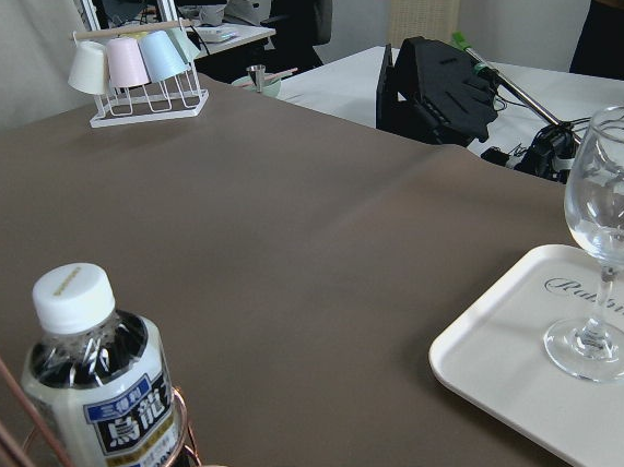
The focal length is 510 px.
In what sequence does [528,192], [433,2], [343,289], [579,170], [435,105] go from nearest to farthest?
1. [579,170]
2. [343,289]
3. [528,192]
4. [435,105]
5. [433,2]

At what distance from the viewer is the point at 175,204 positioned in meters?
0.715

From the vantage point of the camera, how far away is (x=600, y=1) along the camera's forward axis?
1314 mm

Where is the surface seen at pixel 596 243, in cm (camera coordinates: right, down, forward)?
(18.8, 0.7, 33.6)

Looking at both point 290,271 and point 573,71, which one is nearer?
point 290,271

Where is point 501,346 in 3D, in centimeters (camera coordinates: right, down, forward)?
(15.9, 9.5, 43.0)

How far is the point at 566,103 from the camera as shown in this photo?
1.105 metres

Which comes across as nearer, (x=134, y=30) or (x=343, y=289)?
(x=343, y=289)

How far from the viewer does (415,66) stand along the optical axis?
34.66 inches

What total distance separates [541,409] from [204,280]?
1.143 feet

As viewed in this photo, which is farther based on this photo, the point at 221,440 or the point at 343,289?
the point at 343,289

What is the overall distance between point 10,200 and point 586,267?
31.73 inches

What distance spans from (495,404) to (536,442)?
3.9 cm

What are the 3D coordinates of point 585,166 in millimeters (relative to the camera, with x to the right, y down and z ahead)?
(173, -43, 321)

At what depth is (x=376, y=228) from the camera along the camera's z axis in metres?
0.601

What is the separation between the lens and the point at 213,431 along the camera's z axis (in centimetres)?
39.7

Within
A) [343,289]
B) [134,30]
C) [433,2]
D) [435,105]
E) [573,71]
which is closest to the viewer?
[343,289]

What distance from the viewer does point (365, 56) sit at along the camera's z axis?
5.276 ft

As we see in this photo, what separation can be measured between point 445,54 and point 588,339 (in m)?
0.670

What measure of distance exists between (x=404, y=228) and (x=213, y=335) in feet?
0.829

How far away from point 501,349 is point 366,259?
175 mm

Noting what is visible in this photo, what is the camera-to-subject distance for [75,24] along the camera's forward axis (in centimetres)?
161.9

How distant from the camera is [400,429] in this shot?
14.93 inches
